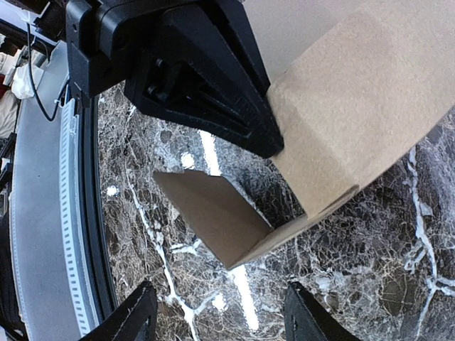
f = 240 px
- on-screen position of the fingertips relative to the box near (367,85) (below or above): below
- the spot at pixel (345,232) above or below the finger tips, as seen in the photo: above
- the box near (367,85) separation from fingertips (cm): 11
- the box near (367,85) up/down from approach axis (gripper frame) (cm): up by 8
